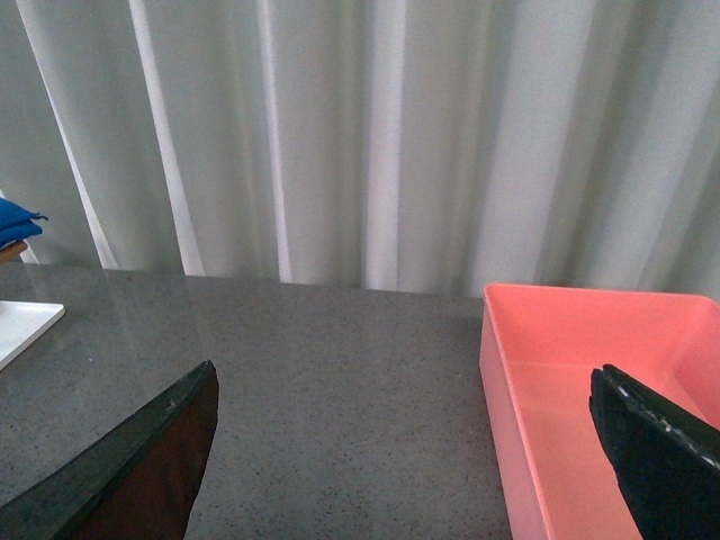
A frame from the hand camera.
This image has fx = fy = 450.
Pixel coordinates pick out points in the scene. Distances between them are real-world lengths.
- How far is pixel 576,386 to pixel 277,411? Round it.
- roughly 34 cm
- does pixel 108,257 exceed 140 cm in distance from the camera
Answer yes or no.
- no
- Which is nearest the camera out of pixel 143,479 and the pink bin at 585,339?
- pixel 143,479
